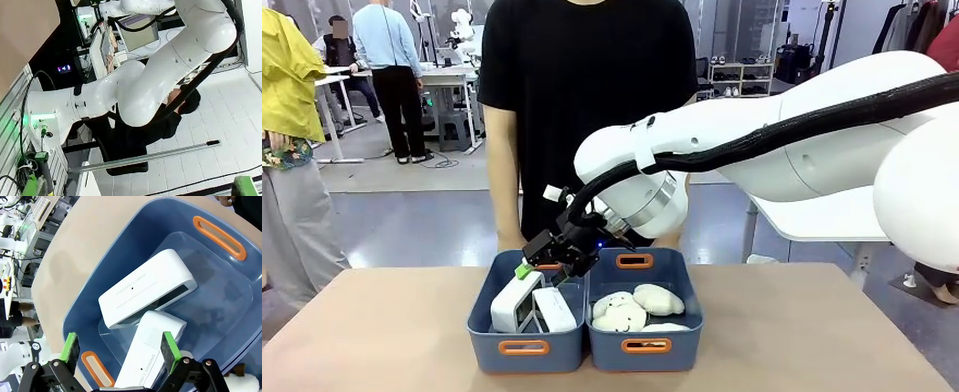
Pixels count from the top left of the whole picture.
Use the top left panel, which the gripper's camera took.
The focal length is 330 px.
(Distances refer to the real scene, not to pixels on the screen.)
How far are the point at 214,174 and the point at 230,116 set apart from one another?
898 millimetres

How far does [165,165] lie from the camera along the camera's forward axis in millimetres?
3220

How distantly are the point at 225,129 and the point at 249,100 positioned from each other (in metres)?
0.589

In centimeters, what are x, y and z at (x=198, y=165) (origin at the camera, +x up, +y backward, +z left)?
(-65.3, -311.1, -65.3)

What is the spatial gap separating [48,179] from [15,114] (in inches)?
8.53

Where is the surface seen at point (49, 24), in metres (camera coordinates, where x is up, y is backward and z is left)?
(0.219, -0.945, 0.241)

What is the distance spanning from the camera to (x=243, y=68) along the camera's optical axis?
440.7 cm

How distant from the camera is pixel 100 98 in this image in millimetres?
993

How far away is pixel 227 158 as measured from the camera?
10.065 feet

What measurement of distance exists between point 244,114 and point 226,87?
661 mm

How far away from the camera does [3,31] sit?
629 millimetres

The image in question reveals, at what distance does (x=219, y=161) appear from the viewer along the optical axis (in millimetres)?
3065

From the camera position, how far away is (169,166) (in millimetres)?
3190

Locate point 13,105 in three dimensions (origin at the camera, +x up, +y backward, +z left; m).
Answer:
(-0.022, -0.937, 0.348)

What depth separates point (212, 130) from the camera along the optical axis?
3.491 m

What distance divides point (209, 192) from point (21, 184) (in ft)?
1.645

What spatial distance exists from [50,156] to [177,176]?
2176 millimetres

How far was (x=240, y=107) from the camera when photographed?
370.3 cm
